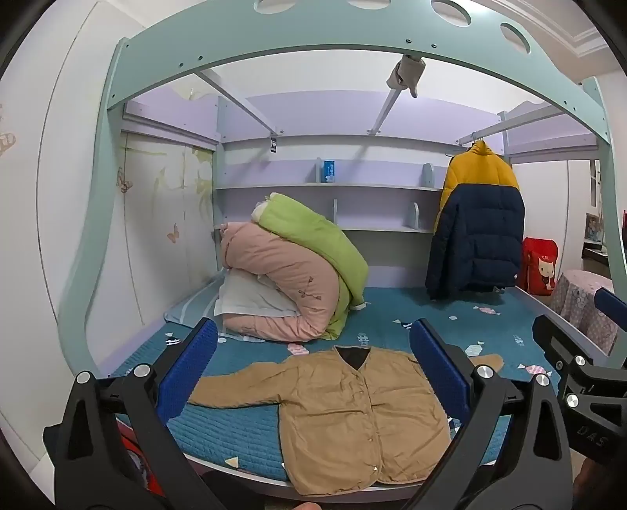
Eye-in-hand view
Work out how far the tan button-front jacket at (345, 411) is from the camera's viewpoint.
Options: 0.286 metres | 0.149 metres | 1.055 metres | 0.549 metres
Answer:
0.549 metres
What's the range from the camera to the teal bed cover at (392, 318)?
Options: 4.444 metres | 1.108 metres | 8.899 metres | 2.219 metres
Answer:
1.108 metres
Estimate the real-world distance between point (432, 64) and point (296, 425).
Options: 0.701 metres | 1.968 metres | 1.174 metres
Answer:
1.968 metres
